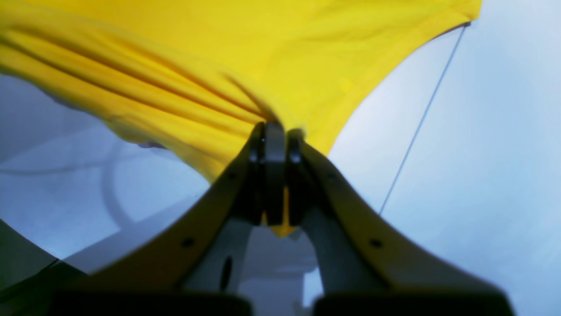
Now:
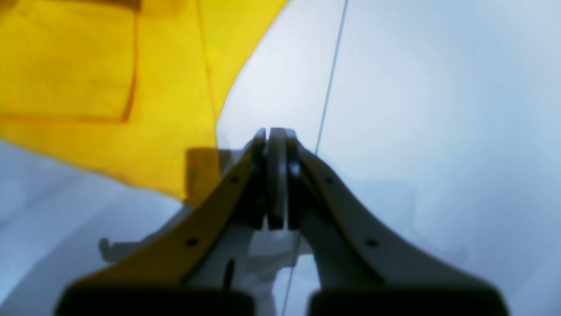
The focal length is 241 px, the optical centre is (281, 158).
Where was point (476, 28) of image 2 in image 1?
[553, 97]
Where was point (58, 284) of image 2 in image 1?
hidden
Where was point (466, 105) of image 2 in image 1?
[539, 160]
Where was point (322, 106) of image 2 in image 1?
[407, 135]
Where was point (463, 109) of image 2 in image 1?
[536, 163]
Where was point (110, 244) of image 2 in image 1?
hidden
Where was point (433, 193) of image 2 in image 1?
[497, 231]
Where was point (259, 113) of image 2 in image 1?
[358, 131]
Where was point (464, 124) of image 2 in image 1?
[536, 176]
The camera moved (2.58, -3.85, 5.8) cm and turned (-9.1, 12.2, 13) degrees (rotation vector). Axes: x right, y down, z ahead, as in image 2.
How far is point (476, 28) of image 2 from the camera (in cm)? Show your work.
Same point in image 1: (553, 97)
Lens distortion: too large to triangulate
Depth by eye ~ 16.6 cm
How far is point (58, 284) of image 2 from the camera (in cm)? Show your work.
Same point in image 1: hidden, so can't triangulate
Depth by eye ~ 15.7 cm
